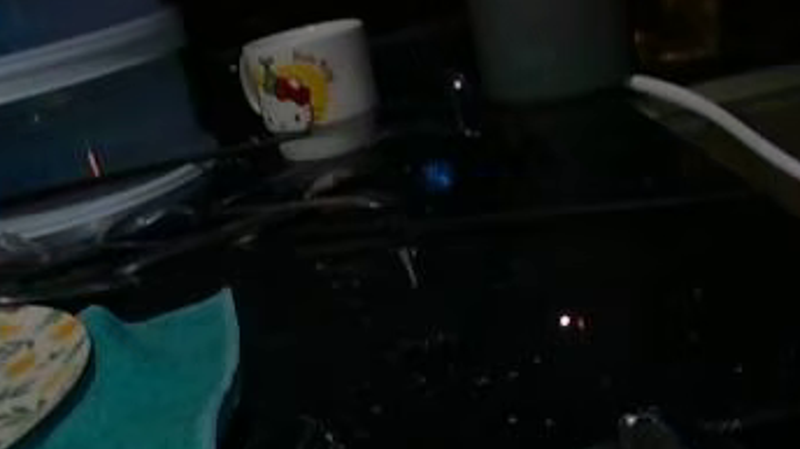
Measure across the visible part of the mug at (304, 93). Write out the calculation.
Actual size ≈ 9.0 cm
Edges: (249, 104), (373, 80)
Size in the image = √((373 - 249)² + (104 - 80)²) = 126 px
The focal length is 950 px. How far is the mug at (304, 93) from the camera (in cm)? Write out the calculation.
Depth = focal length × actual size / size in the image = 950 × 9.0 / 126 = 67.9 cm
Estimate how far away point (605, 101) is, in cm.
66.2
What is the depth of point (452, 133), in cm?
65.3
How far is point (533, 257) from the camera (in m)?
0.43
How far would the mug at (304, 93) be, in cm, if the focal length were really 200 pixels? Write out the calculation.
Depth = focal length × actual size / size in the image = 200 × 9.0 / 126 = 14.3 cm
